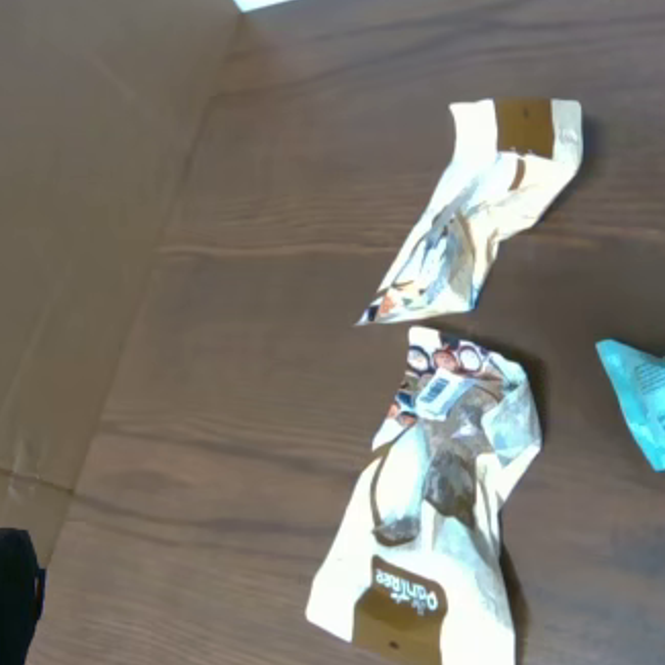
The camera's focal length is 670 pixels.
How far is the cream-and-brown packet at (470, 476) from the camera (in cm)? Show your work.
Physical size: about 20.3 cm
Edge pixels: (403, 662), (512, 362)
Apparent size = sqrt((512 - 403)^2 + (662 - 362)^2) = 319 px
Depth = focal length * physical size / apparent size = 670 * 20.3 / 319 = 42.6 cm
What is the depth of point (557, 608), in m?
0.406
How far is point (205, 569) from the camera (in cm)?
53.0
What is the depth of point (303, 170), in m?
0.661
